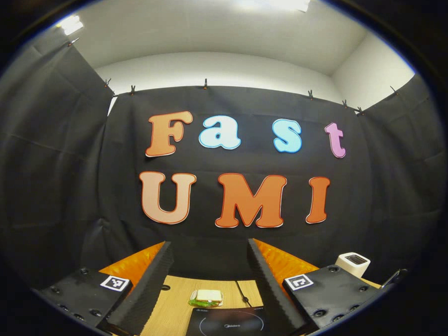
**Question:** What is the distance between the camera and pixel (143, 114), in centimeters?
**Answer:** 96.5 centimeters

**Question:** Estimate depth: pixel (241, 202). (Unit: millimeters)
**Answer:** 796 millimeters

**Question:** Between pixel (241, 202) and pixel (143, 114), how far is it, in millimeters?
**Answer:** 921 millimeters

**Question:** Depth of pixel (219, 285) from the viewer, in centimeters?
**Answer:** 60.5 centimeters

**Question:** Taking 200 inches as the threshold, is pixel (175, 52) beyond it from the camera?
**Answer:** No

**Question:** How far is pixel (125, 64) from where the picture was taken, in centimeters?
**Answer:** 207.6 centimeters

